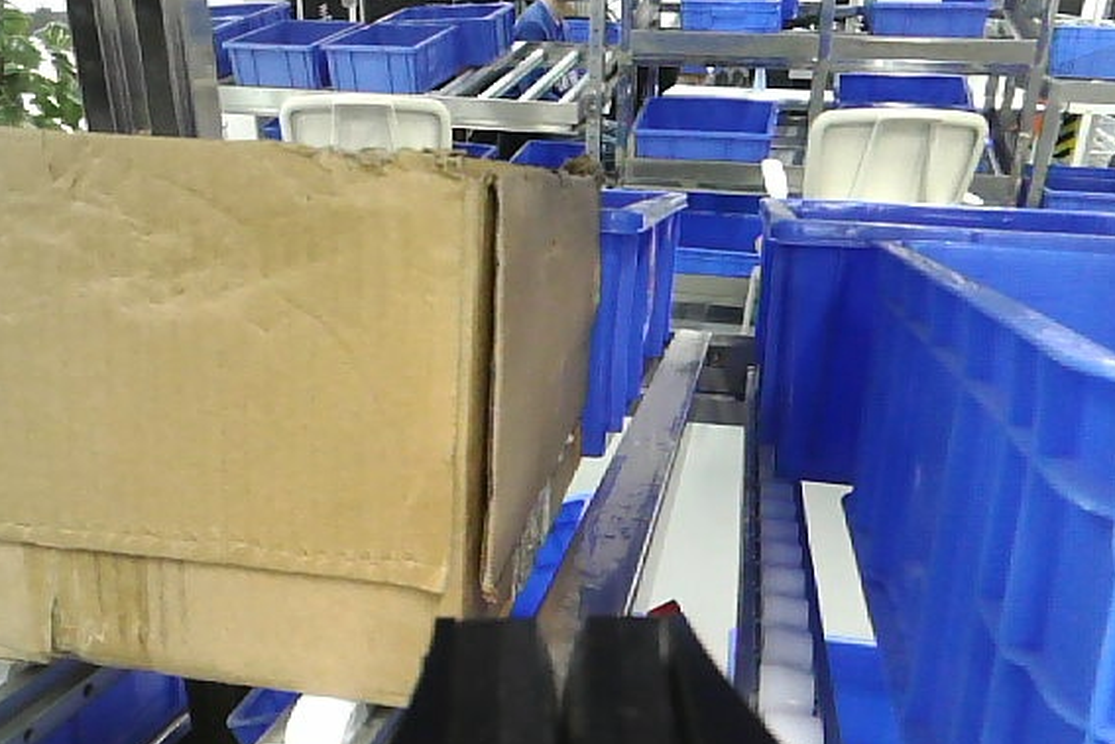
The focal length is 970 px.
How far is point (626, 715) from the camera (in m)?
0.094
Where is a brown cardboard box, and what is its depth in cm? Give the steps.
Position in the image: (258, 386)
Endpoints: (234, 680), (266, 144)
Span in the image = √((266 - 234)² + (680 - 144)²) = 537 px
True span ≈ 19.8 cm
Depth = focal length × true span / span in the image = 970 × 19.8 / 537 = 35.8 cm
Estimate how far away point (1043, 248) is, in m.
0.591
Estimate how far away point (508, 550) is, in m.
0.384
